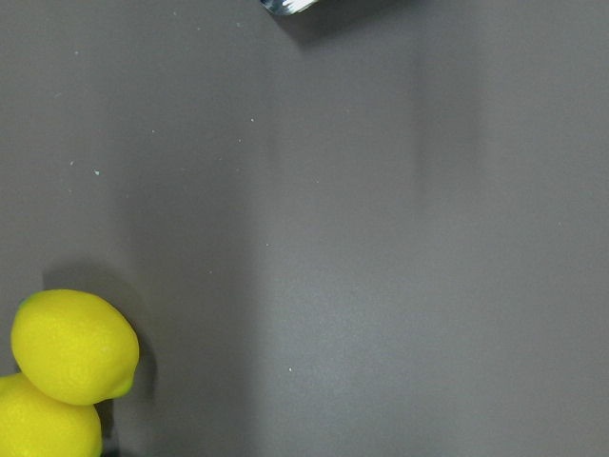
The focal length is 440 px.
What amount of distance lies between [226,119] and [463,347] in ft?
0.754

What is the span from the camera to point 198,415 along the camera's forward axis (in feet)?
1.098

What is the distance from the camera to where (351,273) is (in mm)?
310

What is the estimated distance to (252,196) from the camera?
0.309m

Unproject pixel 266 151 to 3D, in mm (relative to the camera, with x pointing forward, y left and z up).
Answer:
(304, 27, 52)

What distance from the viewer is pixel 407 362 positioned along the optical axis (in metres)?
0.315

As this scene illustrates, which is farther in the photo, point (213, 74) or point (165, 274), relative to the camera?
point (165, 274)

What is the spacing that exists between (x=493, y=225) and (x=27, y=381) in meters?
0.332

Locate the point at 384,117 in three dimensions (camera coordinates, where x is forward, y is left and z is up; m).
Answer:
(0.294, -0.053, 0.073)

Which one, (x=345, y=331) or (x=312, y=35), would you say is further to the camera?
(x=345, y=331)

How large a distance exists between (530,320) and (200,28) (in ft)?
0.989

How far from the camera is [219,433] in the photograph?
335 millimetres

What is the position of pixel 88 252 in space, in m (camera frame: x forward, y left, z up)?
(0.325, 0.160, -0.019)

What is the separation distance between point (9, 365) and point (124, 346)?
0.125 m

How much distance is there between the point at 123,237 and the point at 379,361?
206mm

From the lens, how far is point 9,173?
1.057ft

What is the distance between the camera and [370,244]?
0.306m

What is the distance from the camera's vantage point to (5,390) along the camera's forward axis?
29.0cm

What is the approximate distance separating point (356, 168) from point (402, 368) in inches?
5.77

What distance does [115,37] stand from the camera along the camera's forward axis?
0.993ft

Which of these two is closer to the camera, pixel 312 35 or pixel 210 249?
pixel 312 35
